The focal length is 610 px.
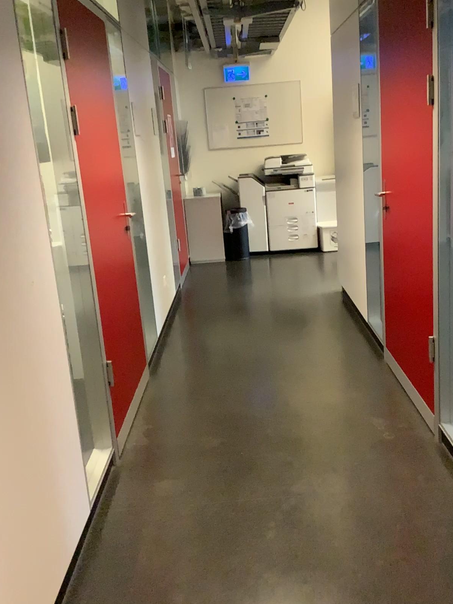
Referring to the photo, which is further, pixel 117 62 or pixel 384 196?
pixel 117 62

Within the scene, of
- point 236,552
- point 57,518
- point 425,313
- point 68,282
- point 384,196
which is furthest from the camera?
point 384,196

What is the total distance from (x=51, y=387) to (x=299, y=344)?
2.38 metres

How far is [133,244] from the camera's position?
3.65 meters

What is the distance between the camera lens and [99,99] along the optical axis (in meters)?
3.02

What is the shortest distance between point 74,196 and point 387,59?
176 centimetres

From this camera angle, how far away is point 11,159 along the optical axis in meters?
1.77

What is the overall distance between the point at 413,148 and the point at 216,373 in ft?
5.96

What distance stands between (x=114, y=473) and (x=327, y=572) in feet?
3.66

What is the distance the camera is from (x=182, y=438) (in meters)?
3.04

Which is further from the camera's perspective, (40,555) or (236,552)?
(236,552)

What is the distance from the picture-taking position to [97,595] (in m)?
2.06

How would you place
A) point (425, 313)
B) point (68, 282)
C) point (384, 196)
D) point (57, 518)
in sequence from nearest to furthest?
1. point (57, 518)
2. point (68, 282)
3. point (425, 313)
4. point (384, 196)

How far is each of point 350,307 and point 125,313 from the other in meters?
2.14

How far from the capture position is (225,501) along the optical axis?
2496 millimetres

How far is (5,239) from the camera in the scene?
1.70 meters

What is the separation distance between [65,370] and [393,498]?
136cm

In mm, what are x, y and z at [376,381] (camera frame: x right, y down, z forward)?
(860, 457, 3491)

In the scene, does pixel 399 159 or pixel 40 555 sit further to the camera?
pixel 399 159

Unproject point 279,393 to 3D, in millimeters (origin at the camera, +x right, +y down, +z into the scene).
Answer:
(300, 514, 3449)

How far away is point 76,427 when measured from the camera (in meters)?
2.42

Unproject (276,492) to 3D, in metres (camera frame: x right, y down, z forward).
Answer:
(0.21, 0.78, 2.52)

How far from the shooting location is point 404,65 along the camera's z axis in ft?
9.13
